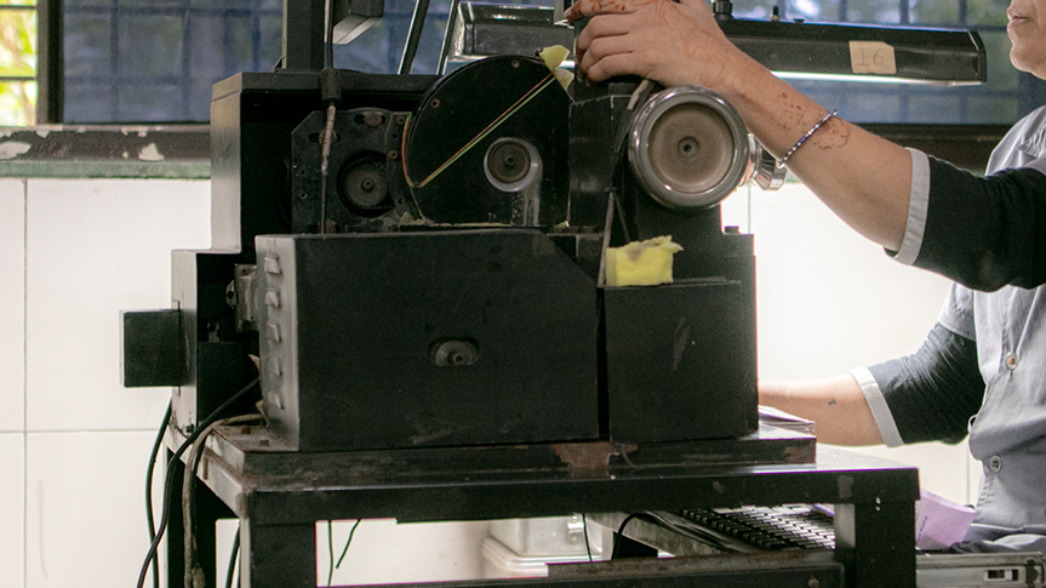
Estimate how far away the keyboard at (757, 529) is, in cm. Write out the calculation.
Opposite edges: (662, 523), (832, 516)
True size ≈ 14.3 cm
Size in the image = √((832 - 662)² + (523 - 516)²) = 170 px
Focal length ≈ 1570 px
Distance = focal length × true size / size in the image = 1570 × 14.3 / 170 = 132.1 cm
